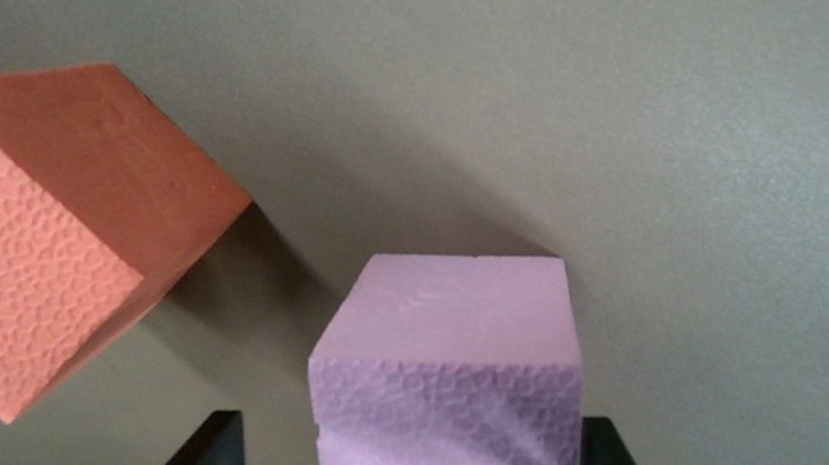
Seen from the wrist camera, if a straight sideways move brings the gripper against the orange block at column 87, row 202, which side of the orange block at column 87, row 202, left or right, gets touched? right
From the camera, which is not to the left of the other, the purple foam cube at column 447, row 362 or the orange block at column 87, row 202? the purple foam cube
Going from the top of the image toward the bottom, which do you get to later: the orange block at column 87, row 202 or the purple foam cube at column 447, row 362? the purple foam cube
